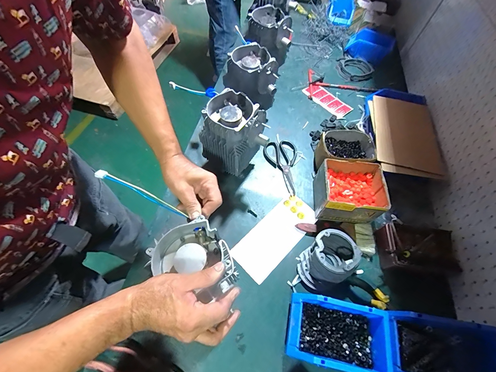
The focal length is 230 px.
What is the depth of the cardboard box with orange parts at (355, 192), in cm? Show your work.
Opposite edges: (313, 191), (388, 191)
Actual size parallel to the image plane ≈ 19.9 cm
Size in pixels = 388 - 313 = 75 px
Depth = focal length × actual size / size in pixels = 230 × 19.9 / 75 = 61.0 cm
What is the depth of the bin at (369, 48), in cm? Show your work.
Opposite edges: (351, 36), (391, 51)
Actual size parallel to the image plane ≈ 18.8 cm
Size in pixels = √((391 - 351)² + (51 - 36)²) = 43 px
Depth = focal length × actual size / size in pixels = 230 × 18.8 / 43 = 100.6 cm
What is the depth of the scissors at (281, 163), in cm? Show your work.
Opposite edges: (263, 146), (295, 194)
Actual size parallel to the image plane ≈ 17.6 cm
Size in pixels = √((295 - 263)² + (194 - 146)²) = 58 px
Depth = focal length × actual size / size in pixels = 230 × 17.6 / 58 = 69.8 cm
